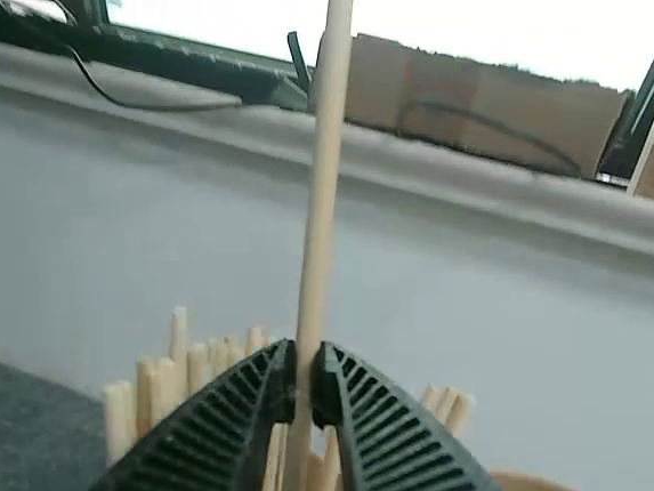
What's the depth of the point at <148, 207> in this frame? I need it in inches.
16 inches.
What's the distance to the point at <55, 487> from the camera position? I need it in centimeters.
34 centimeters.
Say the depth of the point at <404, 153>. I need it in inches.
13 inches.
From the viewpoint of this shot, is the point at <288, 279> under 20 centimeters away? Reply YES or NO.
NO.
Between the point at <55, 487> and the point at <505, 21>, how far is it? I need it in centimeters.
69 centimeters.
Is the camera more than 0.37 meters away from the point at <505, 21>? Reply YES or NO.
YES.
